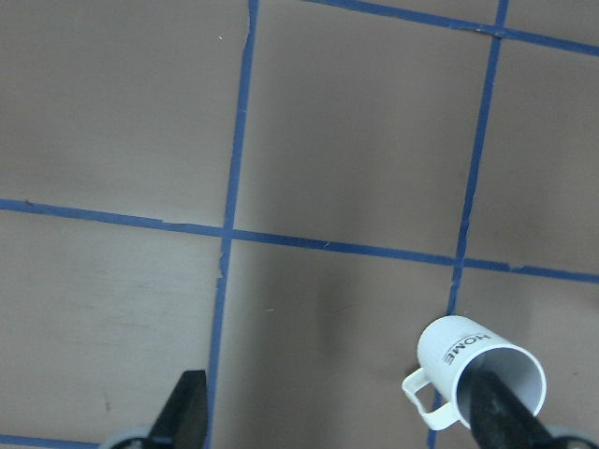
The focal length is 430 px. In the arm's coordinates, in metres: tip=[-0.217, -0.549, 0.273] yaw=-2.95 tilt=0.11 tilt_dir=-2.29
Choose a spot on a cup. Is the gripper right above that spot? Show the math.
Cup: at (456, 346)
Going straight down, the gripper lands at: (292, 270)
Offset right in the image ~ 0.142 m
Offset up in the image ~ -0.063 m
Image right, in the arm's axes = (cos(yaw), sin(yaw)) = (cos(-2.95), sin(-2.95)) = (-0.982, -0.190)
Image up, in the arm's axes = (-sin(yaw), cos(yaw)) = (0.190, -0.982)
Move = offset right * image right + offset up * image up = 0.142 * (-0.982, -0.190) + (-0.063) * (0.190, -0.982) = (-0.151, 0.035) m
Goal = tip + move = (-0.217, -0.549) + (-0.151, 0.035) = (-0.368, -0.514) m
Distance to move = sqrt((-0.151)**2 + 0.035**2) = 0.155 m
Lined up (within 0.02 m)? 0.155 >= 0.02, so no
